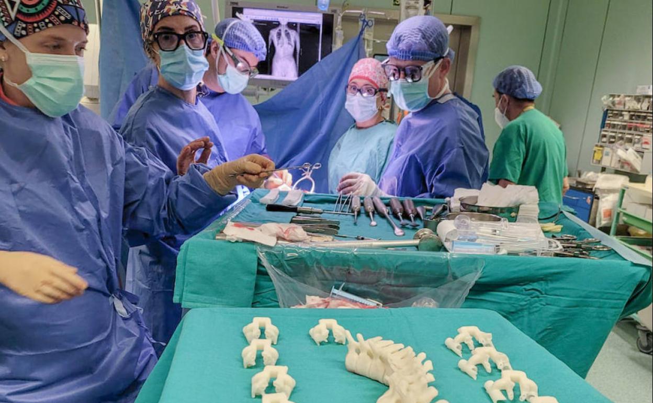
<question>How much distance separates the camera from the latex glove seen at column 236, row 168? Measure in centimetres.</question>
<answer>About 136.3 centimetres</answer>
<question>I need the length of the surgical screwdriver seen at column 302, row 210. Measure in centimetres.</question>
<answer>About 22.6 centimetres</answer>
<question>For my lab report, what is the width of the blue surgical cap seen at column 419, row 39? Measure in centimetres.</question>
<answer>About 18.5 centimetres</answer>
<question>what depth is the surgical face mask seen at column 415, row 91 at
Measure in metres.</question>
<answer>About 1.785 metres</answer>
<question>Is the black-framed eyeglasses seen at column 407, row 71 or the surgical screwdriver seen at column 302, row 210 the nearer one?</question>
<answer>The surgical screwdriver</answer>
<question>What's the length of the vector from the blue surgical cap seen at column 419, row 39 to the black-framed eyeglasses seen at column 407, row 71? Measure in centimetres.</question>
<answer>About 9.8 centimetres</answer>
